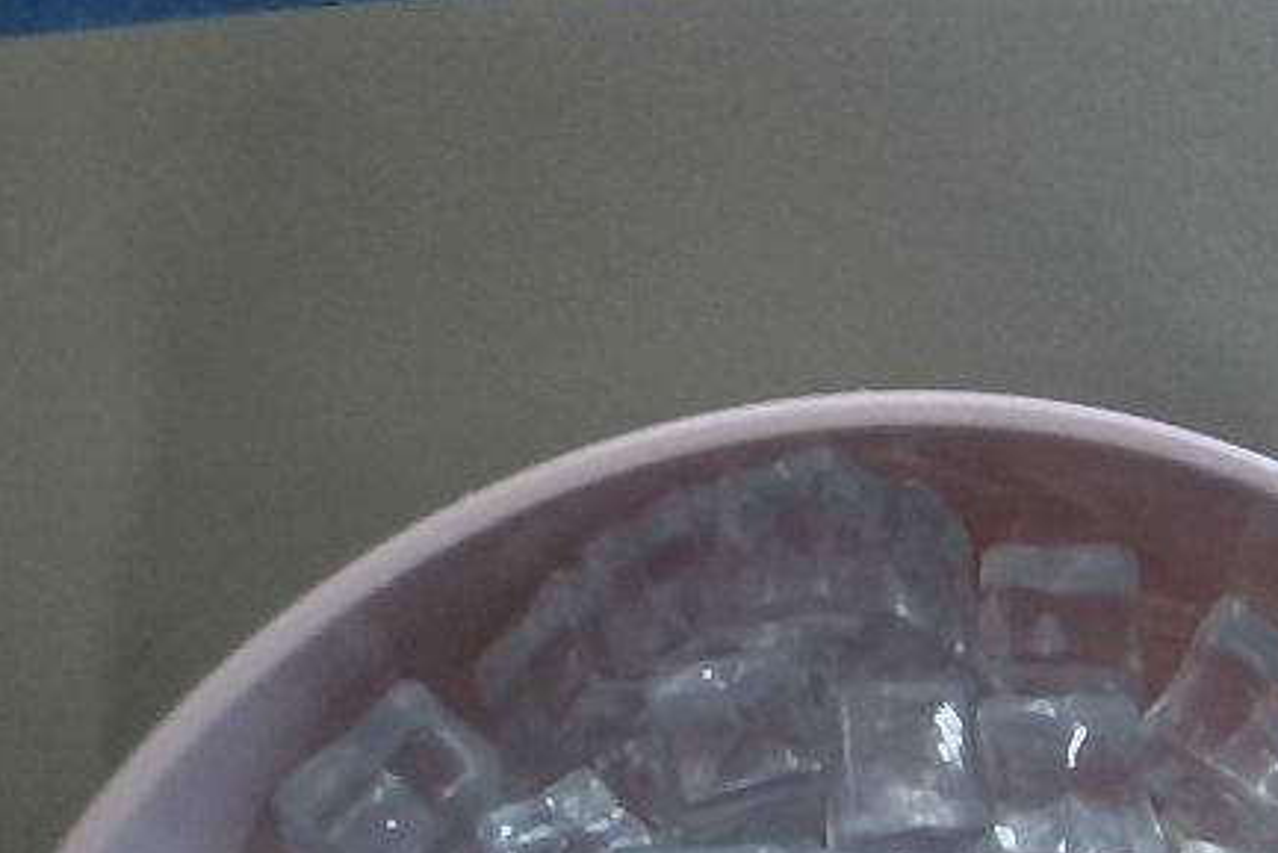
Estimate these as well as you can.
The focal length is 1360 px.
To fit around the ice seen at (1058, 609), the fingers should spread 0.02 m.
The ice seen at (1058, 609) has a depth from the camera of 0.19 m.
